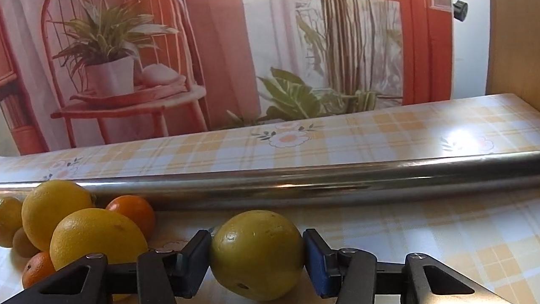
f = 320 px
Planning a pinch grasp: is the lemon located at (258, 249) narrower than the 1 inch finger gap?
No

